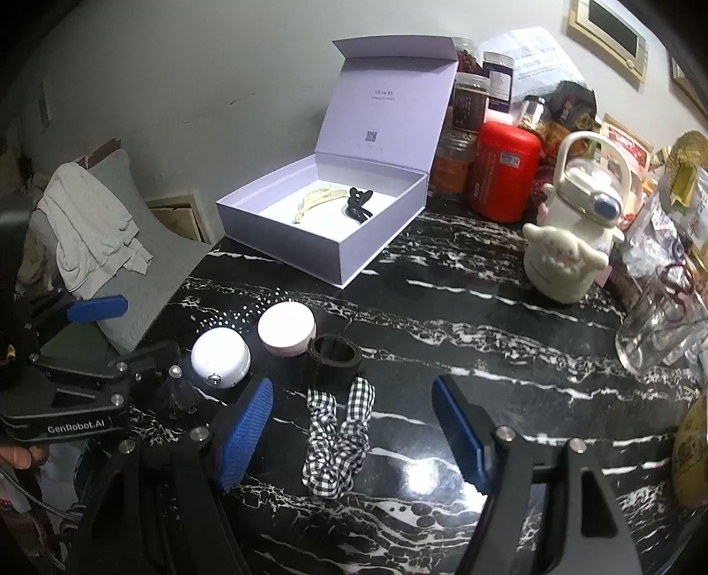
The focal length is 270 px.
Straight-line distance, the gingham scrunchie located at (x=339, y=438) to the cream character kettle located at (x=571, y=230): 27.9 cm.
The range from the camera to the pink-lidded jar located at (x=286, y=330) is 22.7 cm.
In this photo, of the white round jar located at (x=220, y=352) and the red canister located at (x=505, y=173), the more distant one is the red canister.
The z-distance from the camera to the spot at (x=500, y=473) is 5.6 cm.
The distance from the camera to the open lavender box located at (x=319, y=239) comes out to 25.9 cm.
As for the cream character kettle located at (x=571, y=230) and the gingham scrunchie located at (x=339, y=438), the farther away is the cream character kettle.
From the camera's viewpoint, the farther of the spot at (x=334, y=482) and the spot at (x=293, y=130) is the spot at (x=293, y=130).
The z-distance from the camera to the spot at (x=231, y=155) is 64.9 cm.
